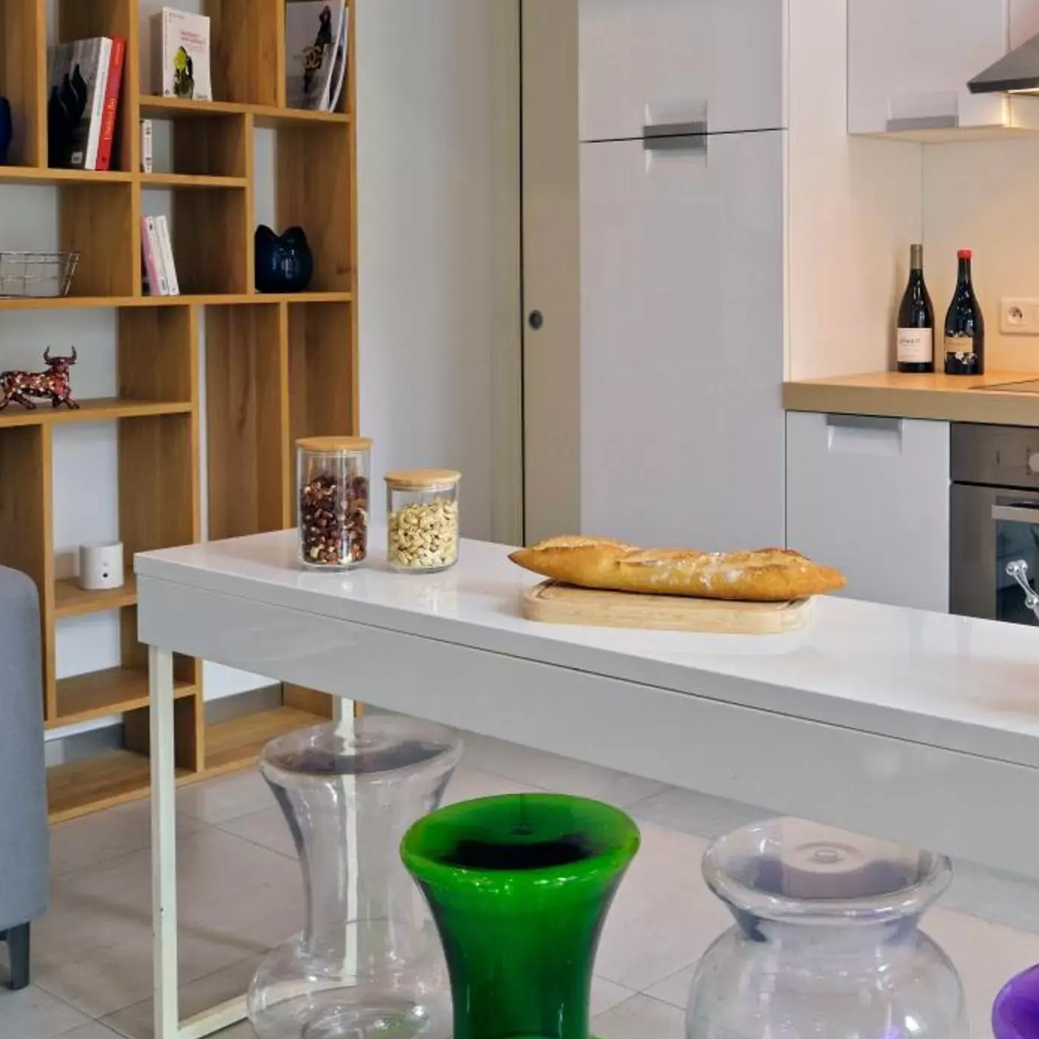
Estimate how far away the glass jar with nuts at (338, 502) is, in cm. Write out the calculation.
Edge pixels: (333, 436), (333, 568)
Actual size ≈ 18.2 cm
Size in the image = 568 - 436 = 132 px
Focal length ≈ 1650 px
Distance from the camera = focal length × actual size / size in the image = 1650 × 18.2 / 132 = 227.5 cm
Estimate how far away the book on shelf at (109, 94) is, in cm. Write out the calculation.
Edge pixels: (118, 37), (101, 170)
Actual size ≈ 29.8 cm
Size in the image = √((118 - 101)² + (170 - 37)²) = 134 px
Distance from the camera = focal length × actual size / size in the image = 1650 × 29.8 / 134 = 366.9 cm
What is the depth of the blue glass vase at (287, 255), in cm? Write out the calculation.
Edge pixels: (289, 226), (289, 292)
Actual size ≈ 16.7 cm
Size in the image = 292 - 226 = 66 px
Distance from the camera = focal length × actual size / size in the image = 1650 × 16.7 / 66 = 417.5 cm
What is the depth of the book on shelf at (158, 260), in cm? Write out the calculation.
Edge pixels: (155, 214), (162, 295)
Actual size ≈ 18.8 cm
Size in the image = √((162 - 155)² + (295 - 214)²) = 81 px
Distance from the camera = focal length × actual size / size in the image = 1650 × 18.8 / 81 = 383.0 cm
